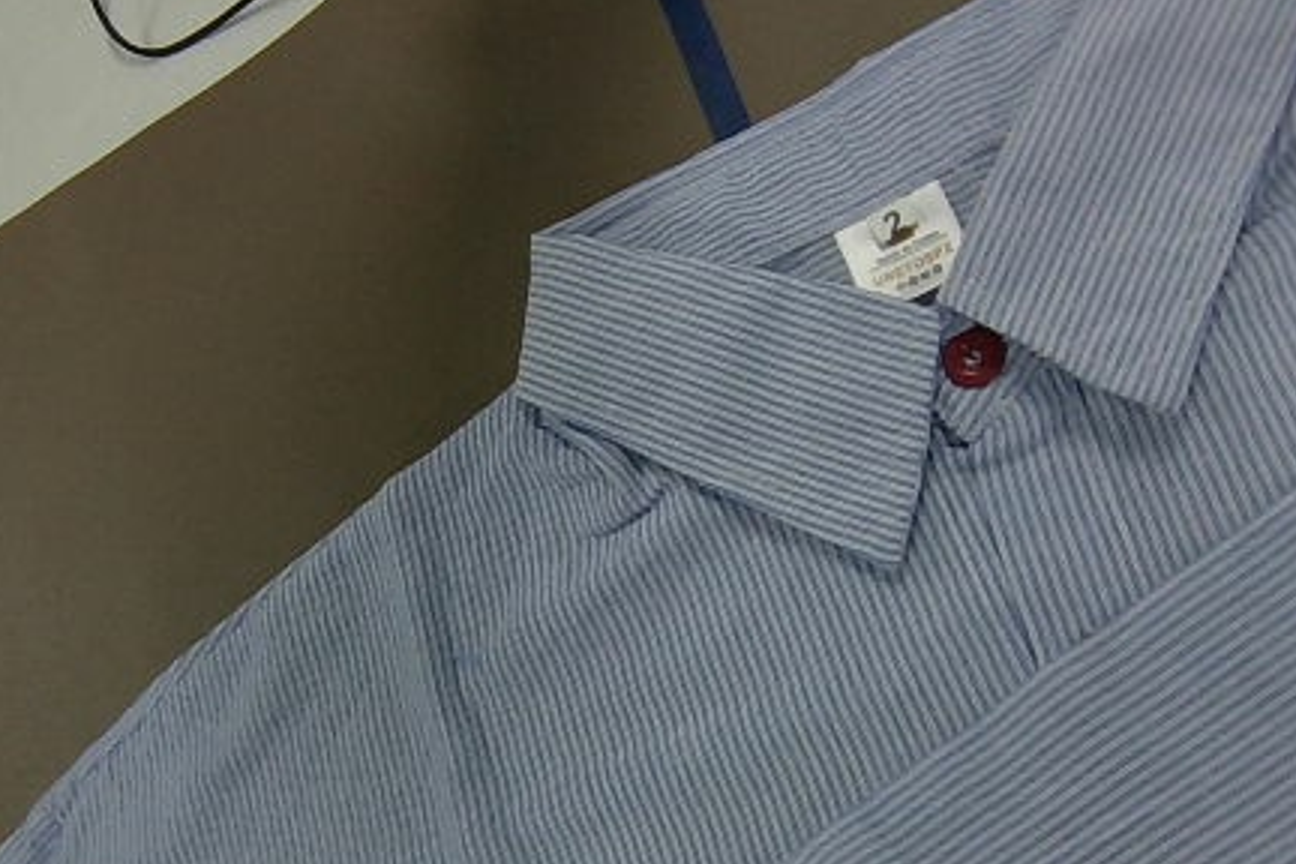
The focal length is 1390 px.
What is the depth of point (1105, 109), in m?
0.287
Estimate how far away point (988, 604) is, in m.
0.287
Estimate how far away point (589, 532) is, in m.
0.334
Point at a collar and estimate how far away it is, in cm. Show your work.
Location: (1120, 82)
Endpoints: (634, 450), (1295, 70)
Apparent span = sqrt((1295 - 634)**2 + (450 - 70)**2) = 762 px
Physical span ~ 15.7 cm
Distance = focal length * physical span / apparent span = 1390 * 15.7 / 762 = 28.6 cm
